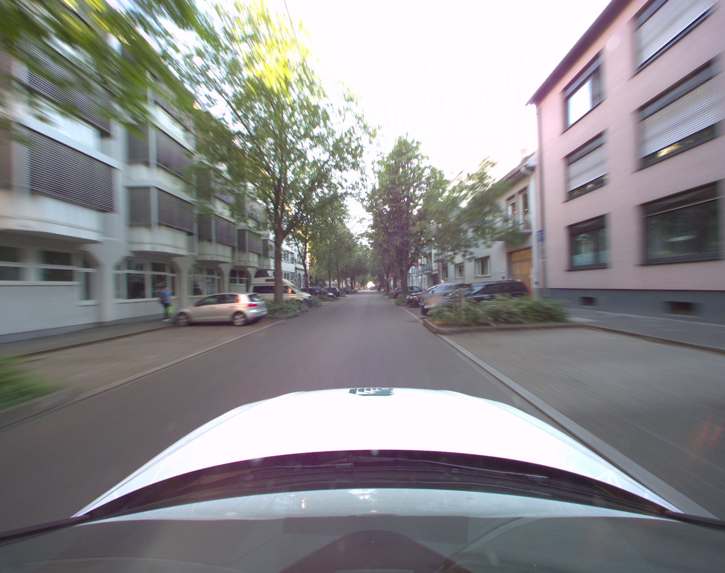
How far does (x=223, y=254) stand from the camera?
18506 mm

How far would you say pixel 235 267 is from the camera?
73.3ft

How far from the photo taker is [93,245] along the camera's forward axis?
10.9m

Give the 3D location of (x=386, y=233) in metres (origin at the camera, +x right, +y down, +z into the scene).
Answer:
(1.63, -4.42, 23.52)

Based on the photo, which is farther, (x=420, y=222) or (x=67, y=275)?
(x=67, y=275)

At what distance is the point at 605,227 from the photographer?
10138 mm

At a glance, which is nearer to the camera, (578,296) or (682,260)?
(682,260)

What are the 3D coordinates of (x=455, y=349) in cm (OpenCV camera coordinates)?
(208, 152, 643)

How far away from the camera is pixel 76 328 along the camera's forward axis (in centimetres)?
1044

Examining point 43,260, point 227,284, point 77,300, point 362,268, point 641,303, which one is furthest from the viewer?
point 362,268

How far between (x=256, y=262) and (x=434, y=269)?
23.5 m

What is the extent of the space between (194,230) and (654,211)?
780 inches

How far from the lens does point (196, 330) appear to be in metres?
11.0

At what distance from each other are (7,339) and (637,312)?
20097 millimetres

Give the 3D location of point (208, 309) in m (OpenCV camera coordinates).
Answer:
(-7.02, 1.09, 11.95)

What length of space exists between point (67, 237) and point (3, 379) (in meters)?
8.29

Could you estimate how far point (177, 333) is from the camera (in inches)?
407

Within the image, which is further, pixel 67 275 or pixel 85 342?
pixel 67 275

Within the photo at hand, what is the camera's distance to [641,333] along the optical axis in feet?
21.3

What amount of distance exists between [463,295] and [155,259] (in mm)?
15199

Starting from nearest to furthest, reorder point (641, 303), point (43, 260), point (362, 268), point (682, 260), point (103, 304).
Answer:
point (682, 260) < point (641, 303) < point (43, 260) < point (103, 304) < point (362, 268)

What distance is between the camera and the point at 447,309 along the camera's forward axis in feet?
35.5

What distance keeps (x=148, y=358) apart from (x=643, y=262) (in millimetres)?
14544
